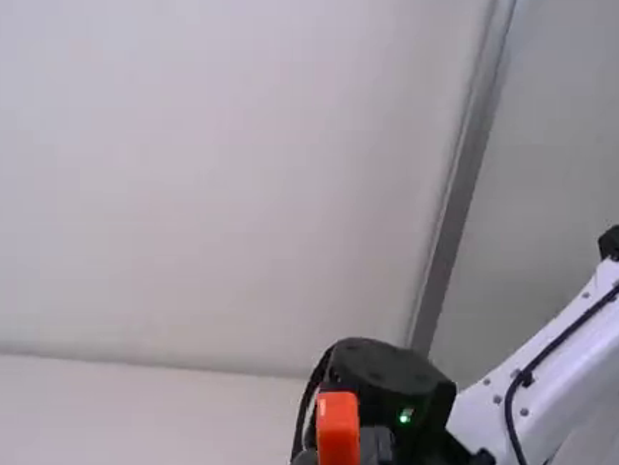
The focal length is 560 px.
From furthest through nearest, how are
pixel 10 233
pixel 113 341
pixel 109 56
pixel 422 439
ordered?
1. pixel 113 341
2. pixel 10 233
3. pixel 109 56
4. pixel 422 439

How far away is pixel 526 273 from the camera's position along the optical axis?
3.246 ft

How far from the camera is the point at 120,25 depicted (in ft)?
2.647

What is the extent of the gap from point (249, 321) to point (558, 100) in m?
0.624

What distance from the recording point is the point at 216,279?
941 mm

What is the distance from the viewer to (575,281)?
99.9 centimetres

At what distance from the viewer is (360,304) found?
3.230 feet

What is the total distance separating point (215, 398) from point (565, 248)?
0.663 m

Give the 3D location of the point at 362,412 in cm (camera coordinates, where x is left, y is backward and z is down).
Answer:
(-2.7, -28.0, 9.2)

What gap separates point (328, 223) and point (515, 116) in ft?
1.129

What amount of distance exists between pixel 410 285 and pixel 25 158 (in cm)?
65.0

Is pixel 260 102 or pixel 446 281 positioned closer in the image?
pixel 260 102

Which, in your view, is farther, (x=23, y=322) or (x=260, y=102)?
(x=23, y=322)

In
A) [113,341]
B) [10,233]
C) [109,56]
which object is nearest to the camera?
[109,56]

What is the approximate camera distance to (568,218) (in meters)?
0.961

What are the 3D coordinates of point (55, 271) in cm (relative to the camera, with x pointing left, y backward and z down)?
(40.9, -90.4, 6.3)

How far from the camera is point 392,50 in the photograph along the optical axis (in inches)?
33.84

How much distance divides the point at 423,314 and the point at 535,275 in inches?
8.67

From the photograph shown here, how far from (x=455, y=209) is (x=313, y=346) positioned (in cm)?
34.7

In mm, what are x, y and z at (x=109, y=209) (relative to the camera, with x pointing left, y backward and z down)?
(312, -885, -35)

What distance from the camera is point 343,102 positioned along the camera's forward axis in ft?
2.872

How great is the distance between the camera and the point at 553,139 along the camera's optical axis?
2.984 ft

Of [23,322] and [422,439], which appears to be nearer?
[422,439]
